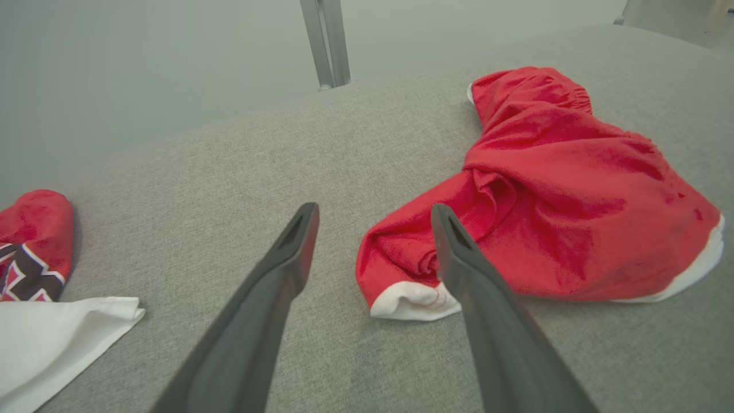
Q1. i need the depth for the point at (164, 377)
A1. about 15.0 centimetres

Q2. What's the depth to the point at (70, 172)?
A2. about 31.1 centimetres

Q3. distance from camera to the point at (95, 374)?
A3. about 15.2 centimetres

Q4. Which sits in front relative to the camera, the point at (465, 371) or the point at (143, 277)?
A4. the point at (465, 371)

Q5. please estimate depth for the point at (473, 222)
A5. about 17.0 centimetres

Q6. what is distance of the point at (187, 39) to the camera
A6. about 50.8 centimetres

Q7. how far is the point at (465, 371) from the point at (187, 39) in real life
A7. about 65.6 centimetres

